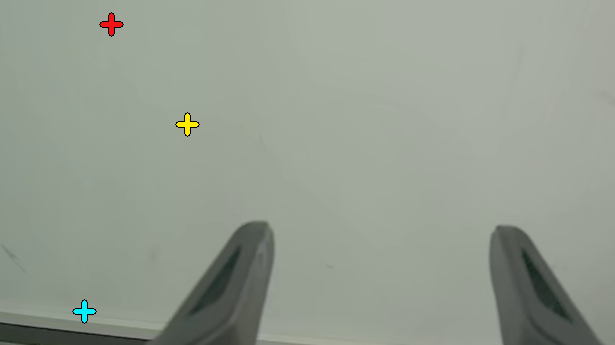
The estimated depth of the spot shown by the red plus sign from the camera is seventy-six centimetres.
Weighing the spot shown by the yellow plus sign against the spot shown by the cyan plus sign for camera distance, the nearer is the spot shown by the yellow plus sign.
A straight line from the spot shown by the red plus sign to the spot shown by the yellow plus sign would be sixteen centimetres long.
